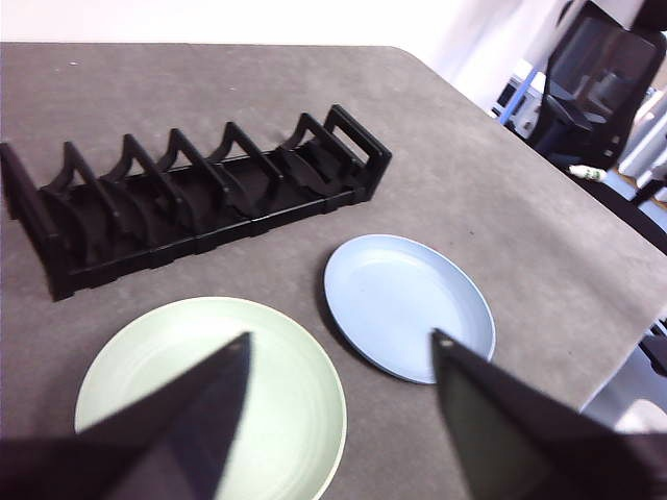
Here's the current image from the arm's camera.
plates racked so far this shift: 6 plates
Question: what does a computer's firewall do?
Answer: Filters network traffic to block unwanted connections

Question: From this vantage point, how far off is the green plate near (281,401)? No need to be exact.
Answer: 403 millimeters.

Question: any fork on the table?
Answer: No, no fork in view.

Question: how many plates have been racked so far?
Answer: 6 plates

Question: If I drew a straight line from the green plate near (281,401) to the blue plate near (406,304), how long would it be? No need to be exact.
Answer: 195 millimeters.

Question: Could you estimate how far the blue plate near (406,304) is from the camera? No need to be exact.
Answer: 537 millimeters.

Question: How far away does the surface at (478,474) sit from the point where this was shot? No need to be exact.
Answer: 101 millimeters.

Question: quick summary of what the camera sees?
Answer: A pale green plate and a smaller light blue plate lie on a brownish-grey table near a black slotted rack, with two dark gripper fingers at the bottom and a black chair in the background.

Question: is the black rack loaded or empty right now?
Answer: The black rack is empty.

